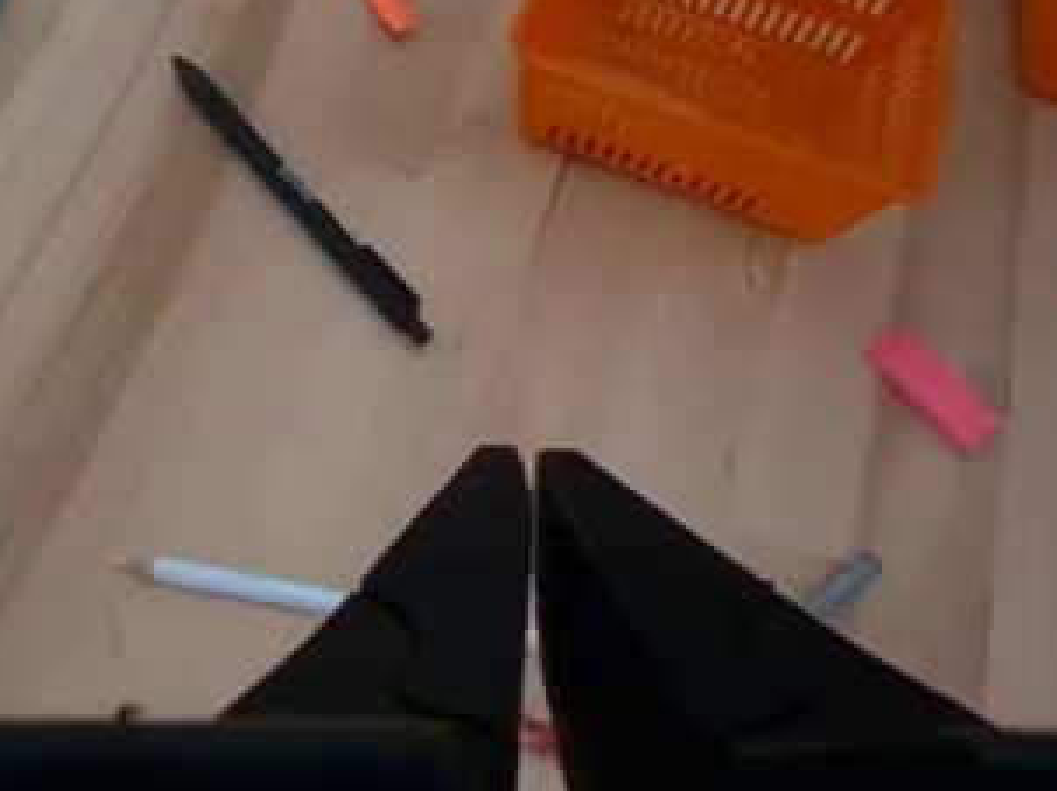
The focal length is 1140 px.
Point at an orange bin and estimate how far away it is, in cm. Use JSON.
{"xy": [733, 40], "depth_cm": 47.5}
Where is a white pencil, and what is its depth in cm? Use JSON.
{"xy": [180, 572], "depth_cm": 34.1}
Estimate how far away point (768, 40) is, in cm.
47.3
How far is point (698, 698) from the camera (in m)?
0.063
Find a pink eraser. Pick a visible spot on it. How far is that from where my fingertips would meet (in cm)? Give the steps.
Where the fingertips would meet: pixel (546, 515), depth ~ 11.0 cm
Pink eraser: pixel (929, 379), depth ~ 41.2 cm
Ahead = object depth - fingertip depth = 41.2 - 11.0 = 30.2 cm
Right of the fingertips ~ 16.8 cm
Down from the fingertips ~ 0.4 cm
Total distance = sqrt(ahead**2 + right**2 + down**2) = sqrt(30.2**2 + 16.8**2 + 0.4**2) = 34.6 cm
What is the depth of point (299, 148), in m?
0.420
